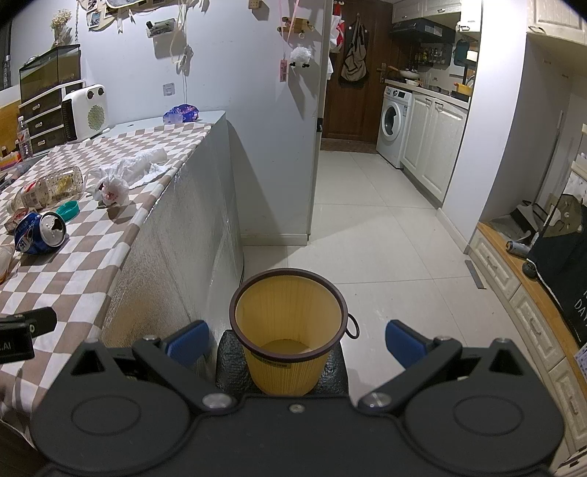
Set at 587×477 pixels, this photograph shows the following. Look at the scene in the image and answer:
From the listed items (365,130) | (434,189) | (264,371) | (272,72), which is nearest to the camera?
(264,371)

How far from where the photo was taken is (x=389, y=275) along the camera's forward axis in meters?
1.405

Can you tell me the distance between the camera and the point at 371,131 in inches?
121.92

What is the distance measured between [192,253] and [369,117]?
3127mm

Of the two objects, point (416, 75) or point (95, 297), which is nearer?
point (95, 297)

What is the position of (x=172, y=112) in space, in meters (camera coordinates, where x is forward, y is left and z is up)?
(0.793, 0.448, 0.501)

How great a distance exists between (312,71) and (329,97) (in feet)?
7.096

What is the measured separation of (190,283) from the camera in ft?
1.907

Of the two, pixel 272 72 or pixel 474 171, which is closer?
pixel 272 72

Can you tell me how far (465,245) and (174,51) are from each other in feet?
6.414

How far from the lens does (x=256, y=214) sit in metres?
1.405

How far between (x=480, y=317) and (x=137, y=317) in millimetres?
1466

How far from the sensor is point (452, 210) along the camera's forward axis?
1718mm

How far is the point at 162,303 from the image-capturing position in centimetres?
42.2

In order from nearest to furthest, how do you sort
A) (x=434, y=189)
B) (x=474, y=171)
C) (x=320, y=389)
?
1. (x=320, y=389)
2. (x=474, y=171)
3. (x=434, y=189)

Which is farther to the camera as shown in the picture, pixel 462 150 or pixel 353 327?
pixel 462 150

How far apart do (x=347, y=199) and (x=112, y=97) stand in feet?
5.550

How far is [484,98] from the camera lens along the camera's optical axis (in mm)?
1190

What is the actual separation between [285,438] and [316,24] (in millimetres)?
1257

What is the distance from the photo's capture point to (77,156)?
0.639m

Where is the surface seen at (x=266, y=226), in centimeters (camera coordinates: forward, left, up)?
(145.5, 17.7, 15.2)

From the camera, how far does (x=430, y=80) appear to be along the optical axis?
7.764 ft

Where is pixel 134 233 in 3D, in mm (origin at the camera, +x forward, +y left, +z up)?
(321, 222, 29)
